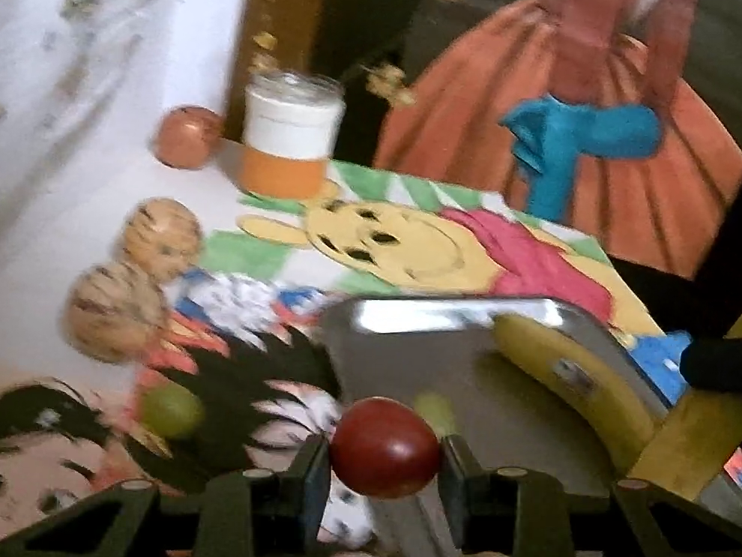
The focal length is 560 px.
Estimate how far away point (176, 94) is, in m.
0.53
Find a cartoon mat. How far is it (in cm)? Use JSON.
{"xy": [4, 471], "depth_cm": 18.7}
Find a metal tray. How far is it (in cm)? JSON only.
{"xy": [416, 351], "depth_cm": 33.7}
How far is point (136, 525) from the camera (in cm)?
7.7
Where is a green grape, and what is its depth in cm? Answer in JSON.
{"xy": [172, 411], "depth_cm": 22.8}
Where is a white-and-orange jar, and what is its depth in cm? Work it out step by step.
Pixel: (292, 145)
Opposite edges: (244, 127), (335, 143)
Size in pixels = sqrt((335 - 244)^2 + (143 - 127)^2) = 92 px
Real size ≈ 8.1 cm
Depth = focal length * real size / size in pixels = 560 * 8.1 / 92 = 49.3 cm
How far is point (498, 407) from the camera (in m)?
0.31
